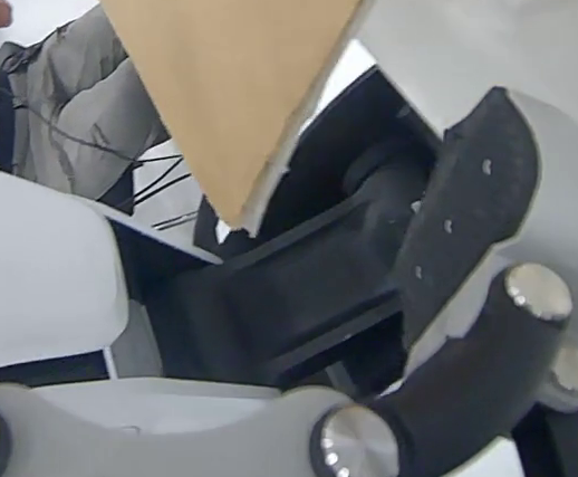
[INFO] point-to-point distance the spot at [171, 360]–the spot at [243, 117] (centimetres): 59.3
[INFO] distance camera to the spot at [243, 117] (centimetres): 16.4
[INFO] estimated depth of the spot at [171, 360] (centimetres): 71.0
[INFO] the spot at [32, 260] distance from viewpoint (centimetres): 41.6
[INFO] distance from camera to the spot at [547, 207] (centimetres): 8.2
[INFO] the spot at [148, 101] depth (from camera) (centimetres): 88.1
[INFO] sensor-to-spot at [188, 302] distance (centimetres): 75.2
